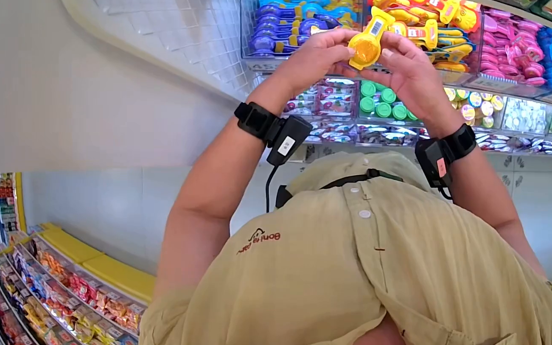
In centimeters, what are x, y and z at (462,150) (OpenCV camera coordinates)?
(23.6, -2.4, 27.1)

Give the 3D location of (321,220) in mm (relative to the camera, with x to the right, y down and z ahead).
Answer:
(37, 40, 213)

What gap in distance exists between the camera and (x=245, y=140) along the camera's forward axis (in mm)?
319

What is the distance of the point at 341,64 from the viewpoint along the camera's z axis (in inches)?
13.57

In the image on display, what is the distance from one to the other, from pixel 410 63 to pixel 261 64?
0.907 feet

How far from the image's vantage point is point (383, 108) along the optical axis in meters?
0.607

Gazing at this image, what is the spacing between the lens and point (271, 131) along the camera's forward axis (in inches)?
13.15

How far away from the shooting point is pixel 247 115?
1.036ft

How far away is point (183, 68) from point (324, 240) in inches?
9.43

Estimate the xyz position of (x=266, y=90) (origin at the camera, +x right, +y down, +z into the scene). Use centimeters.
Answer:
(-1.3, -10.1, 31.4)

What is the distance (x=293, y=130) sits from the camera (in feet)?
1.079

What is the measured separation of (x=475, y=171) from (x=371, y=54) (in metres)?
0.215

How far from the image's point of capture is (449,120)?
0.273 metres

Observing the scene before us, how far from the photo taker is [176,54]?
266mm

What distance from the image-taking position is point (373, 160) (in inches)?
16.58
